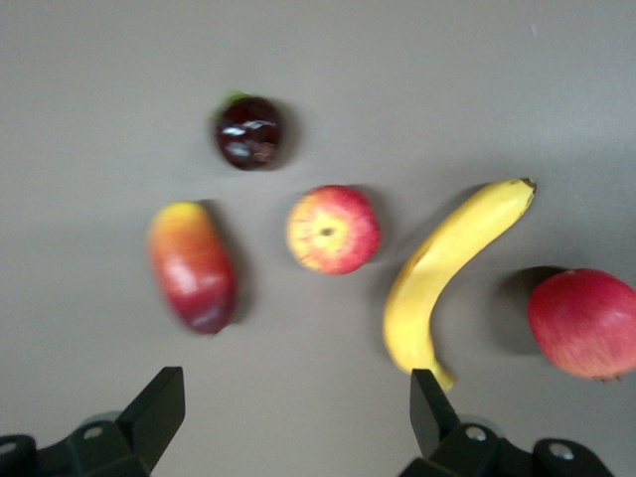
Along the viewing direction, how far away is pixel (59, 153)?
Around 385 mm

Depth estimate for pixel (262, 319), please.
Around 377 mm

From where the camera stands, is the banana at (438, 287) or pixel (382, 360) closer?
The banana at (438, 287)

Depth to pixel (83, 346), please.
Around 420 mm

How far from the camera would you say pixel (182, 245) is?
Around 321 mm

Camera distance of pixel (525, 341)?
Around 336 mm

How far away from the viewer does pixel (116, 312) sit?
Around 405 mm

